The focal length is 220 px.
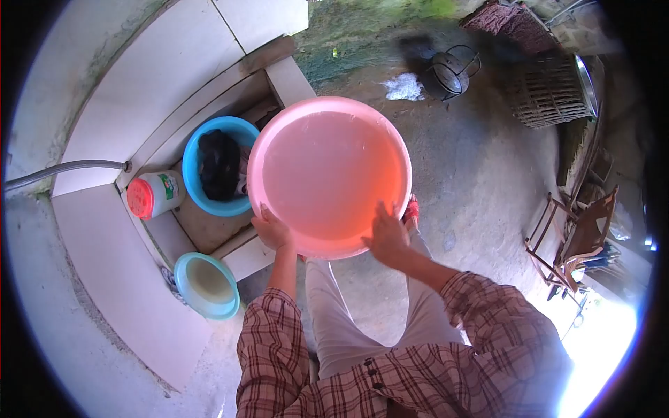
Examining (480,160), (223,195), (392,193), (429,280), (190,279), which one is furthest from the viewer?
(480,160)

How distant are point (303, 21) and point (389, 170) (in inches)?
21.46

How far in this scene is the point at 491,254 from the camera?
1.190 meters

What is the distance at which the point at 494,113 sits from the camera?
42.15 inches

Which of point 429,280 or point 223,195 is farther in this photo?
point 223,195

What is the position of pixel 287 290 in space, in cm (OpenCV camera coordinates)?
(-8.8, 18.5, 38.5)

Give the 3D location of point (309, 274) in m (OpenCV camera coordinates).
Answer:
(-0.097, 0.329, 0.859)

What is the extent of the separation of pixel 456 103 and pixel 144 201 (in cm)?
158.0

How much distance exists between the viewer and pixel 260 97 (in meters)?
0.734

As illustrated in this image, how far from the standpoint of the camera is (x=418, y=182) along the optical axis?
1.051 metres

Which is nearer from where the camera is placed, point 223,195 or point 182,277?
point 182,277

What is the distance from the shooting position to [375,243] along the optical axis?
48.8cm

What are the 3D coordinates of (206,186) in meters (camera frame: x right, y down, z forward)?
(-0.476, -0.039, 0.710)

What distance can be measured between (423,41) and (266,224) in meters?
1.245

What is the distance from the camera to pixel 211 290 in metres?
0.638

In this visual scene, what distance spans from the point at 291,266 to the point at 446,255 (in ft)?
3.445

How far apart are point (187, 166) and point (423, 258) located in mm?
818

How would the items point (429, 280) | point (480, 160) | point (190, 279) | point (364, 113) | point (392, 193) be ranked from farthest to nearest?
point (480, 160) → point (190, 279) → point (392, 193) → point (364, 113) → point (429, 280)

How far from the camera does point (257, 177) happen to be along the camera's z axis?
1.617ft

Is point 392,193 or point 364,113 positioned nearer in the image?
point 364,113

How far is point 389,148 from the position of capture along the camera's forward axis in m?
0.526

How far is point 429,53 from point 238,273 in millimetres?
1461

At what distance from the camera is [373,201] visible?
0.536 meters
